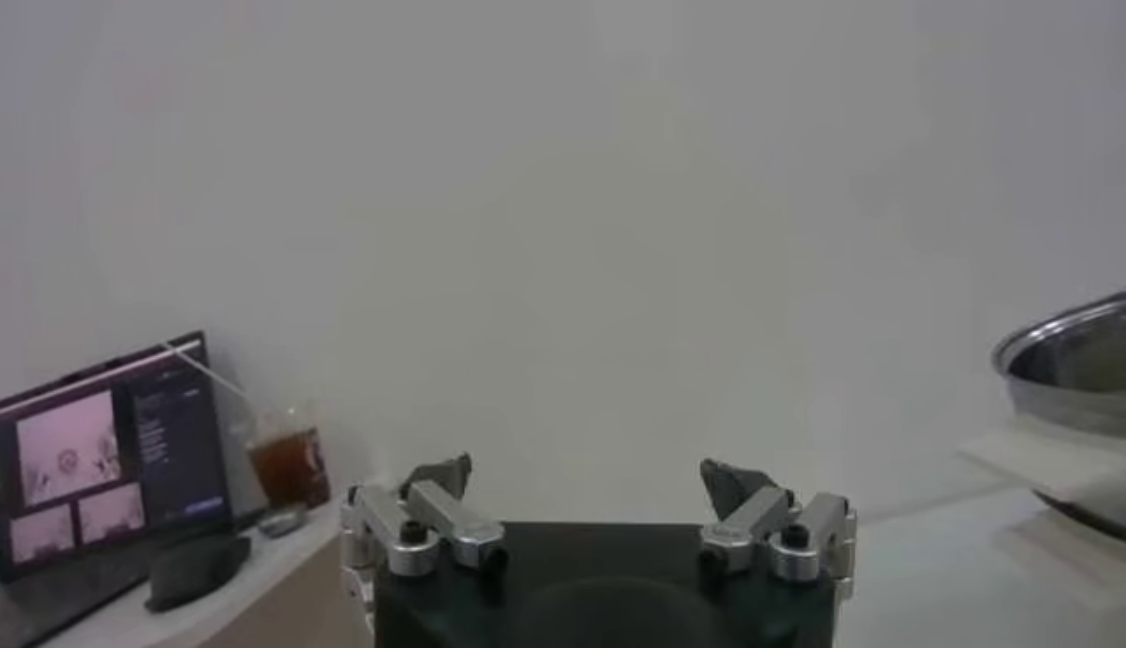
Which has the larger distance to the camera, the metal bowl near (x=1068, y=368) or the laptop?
laptop

